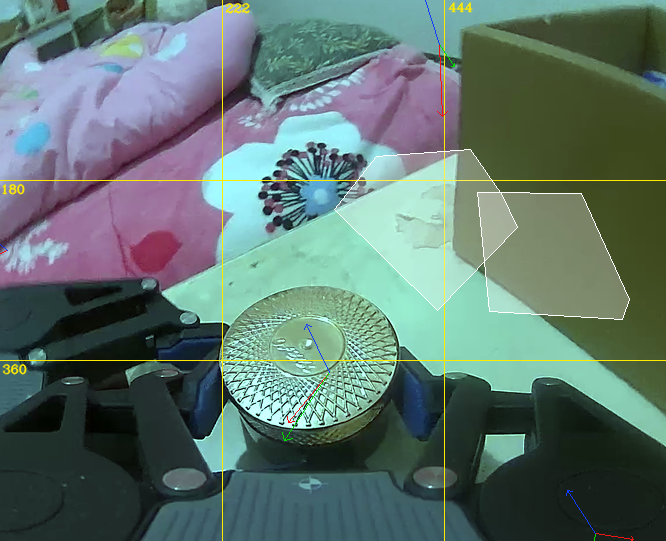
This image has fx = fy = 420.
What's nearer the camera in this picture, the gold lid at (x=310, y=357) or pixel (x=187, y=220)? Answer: The gold lid at (x=310, y=357)
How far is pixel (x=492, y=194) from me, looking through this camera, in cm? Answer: 16.8 cm
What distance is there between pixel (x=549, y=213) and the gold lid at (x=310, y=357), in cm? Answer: 10.4 cm
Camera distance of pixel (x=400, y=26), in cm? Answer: 134.5 cm
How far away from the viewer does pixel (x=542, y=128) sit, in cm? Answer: 13.1 cm
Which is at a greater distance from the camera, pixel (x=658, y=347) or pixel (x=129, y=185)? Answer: Pixel (x=129, y=185)
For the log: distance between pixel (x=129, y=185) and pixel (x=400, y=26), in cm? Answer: 129.0 cm
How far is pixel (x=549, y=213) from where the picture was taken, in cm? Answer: 14.7 cm
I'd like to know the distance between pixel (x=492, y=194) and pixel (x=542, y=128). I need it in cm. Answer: 4.1 cm
